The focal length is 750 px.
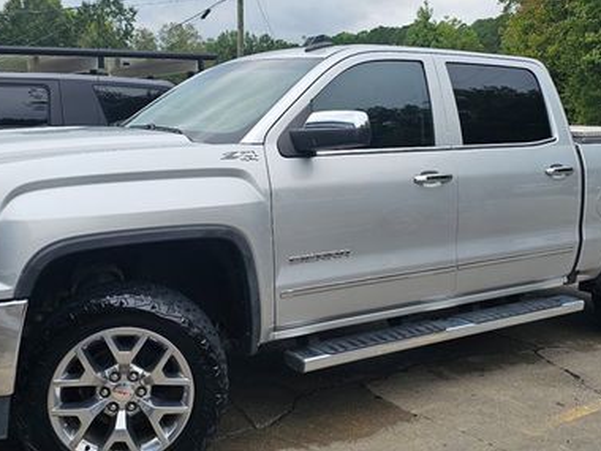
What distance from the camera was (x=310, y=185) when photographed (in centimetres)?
362

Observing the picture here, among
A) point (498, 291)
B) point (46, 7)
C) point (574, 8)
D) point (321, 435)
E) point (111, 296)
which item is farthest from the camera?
point (46, 7)

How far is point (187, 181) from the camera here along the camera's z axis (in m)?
3.32

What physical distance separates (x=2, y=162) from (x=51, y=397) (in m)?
0.97

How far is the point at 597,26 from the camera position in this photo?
2752 centimetres

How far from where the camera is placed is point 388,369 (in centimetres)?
476

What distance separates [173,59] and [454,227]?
747 centimetres

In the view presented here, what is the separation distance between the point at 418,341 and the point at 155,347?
1478 millimetres

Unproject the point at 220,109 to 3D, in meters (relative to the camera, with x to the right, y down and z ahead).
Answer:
(-0.43, -0.62, 4.01)

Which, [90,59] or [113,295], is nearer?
[113,295]

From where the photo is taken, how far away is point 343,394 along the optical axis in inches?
172

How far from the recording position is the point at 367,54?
413 centimetres

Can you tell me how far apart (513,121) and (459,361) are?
5.18 feet

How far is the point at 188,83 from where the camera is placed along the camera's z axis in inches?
186

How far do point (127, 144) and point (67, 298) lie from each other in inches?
29.0

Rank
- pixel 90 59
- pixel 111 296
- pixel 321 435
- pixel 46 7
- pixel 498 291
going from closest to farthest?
pixel 111 296
pixel 321 435
pixel 498 291
pixel 90 59
pixel 46 7

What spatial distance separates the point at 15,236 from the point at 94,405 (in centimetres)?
79

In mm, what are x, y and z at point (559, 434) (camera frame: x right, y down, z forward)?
(1293, 1041, 3877)

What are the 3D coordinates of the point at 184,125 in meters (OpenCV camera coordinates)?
(-0.63, -0.54, 4.02)

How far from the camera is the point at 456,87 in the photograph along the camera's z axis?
4467mm

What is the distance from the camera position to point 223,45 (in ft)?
206

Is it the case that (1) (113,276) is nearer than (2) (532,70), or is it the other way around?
(1) (113,276)
